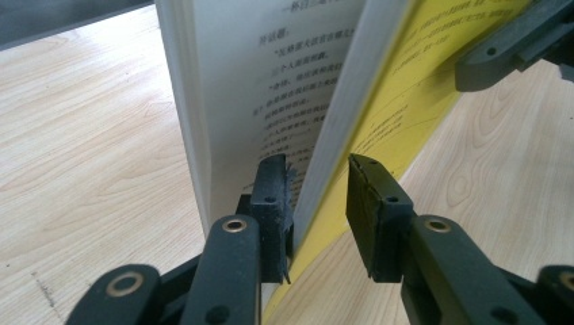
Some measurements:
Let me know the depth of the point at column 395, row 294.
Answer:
The point at column 395, row 294 lies at roughly 218 mm from the camera.
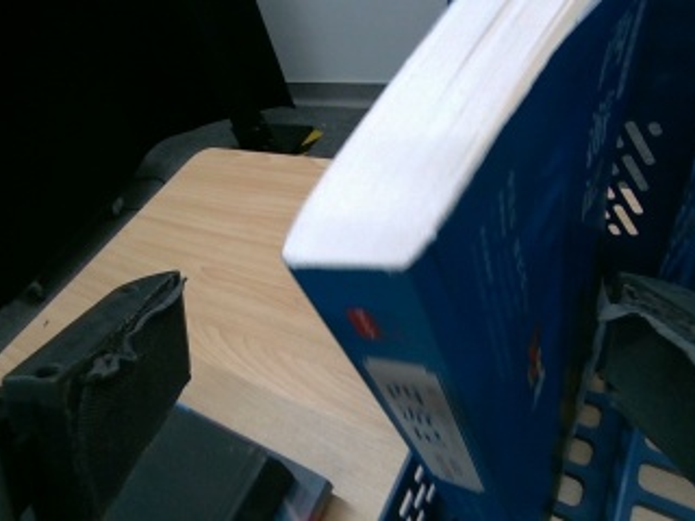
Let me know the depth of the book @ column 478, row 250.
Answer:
The book @ column 478, row 250 lies at roughly 103 mm from the camera.
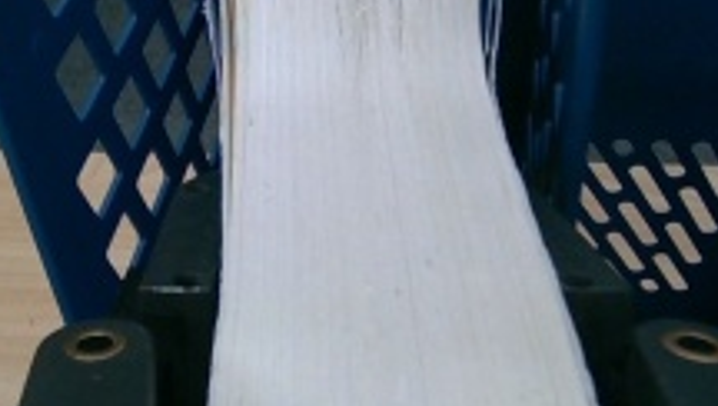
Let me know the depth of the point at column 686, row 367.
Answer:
The point at column 686, row 367 lies at roughly 71 mm from the camera.
